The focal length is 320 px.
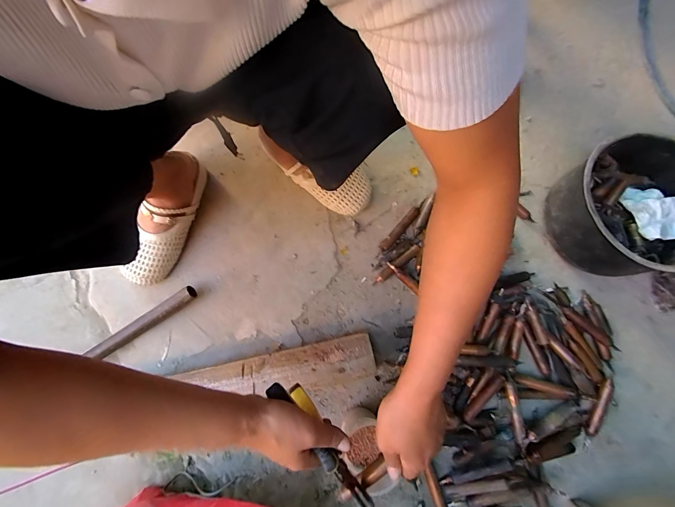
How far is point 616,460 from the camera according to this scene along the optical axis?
53.8 cm

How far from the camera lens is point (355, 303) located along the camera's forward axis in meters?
0.592

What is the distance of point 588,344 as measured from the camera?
0.564 m

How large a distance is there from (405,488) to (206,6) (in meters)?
0.661

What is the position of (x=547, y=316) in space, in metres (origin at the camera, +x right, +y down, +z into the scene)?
(0.379, 0.114, 0.570)

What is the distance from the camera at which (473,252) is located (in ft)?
0.882

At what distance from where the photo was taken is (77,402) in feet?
0.758

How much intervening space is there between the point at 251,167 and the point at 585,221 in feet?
1.937

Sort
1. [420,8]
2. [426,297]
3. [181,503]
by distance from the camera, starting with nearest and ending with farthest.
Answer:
[420,8]
[426,297]
[181,503]

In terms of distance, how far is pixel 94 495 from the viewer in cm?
55.5

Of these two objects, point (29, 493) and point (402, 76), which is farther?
point (29, 493)

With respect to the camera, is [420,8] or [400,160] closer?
[420,8]

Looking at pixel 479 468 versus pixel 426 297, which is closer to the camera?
pixel 426 297

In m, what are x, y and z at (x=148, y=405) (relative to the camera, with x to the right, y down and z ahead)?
(-0.158, 0.127, 0.263)

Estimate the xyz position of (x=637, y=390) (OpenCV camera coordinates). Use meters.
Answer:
(0.535, 0.244, 0.564)

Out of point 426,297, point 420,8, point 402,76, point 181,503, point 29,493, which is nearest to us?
point 420,8

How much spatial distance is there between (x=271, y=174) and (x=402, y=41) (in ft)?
1.608

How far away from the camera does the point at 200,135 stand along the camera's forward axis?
63.4cm

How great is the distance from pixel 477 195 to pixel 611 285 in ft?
1.748

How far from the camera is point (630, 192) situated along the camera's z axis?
57.2 cm

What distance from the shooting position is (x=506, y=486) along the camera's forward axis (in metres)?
0.500

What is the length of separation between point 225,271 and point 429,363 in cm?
42.4

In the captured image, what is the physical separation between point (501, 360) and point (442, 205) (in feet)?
1.244
